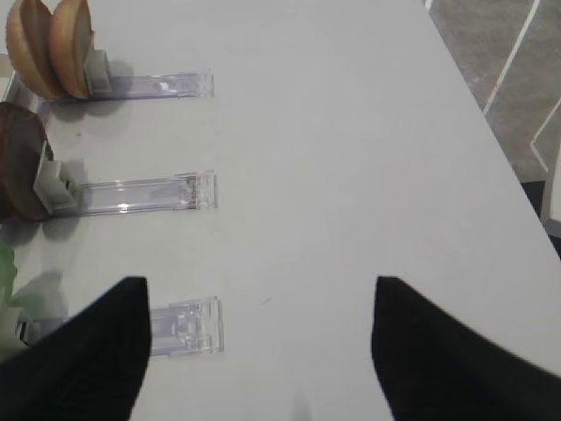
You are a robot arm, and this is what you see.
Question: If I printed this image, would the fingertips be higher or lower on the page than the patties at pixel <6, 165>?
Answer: Lower.

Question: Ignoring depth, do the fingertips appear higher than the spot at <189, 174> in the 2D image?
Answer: No.

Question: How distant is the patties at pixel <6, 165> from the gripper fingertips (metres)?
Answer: 0.238 m.

